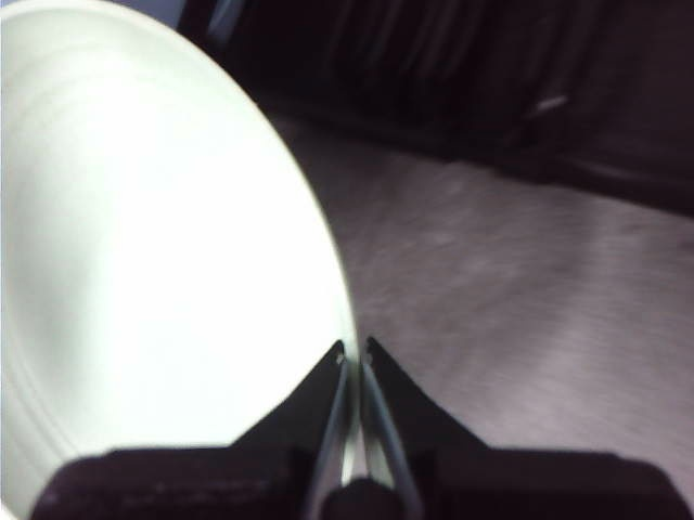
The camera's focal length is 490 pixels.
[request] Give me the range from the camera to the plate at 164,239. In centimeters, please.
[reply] I'd say 19.0cm.
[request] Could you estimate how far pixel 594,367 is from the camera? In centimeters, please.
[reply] Roughly 22.9cm from the viewpoint.
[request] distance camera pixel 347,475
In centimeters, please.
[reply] That's 12.0cm.
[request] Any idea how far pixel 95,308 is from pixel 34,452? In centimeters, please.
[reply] I get 6.5cm.
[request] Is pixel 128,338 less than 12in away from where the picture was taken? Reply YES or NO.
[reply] YES
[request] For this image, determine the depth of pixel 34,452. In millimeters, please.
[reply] Somewhere near 204mm.
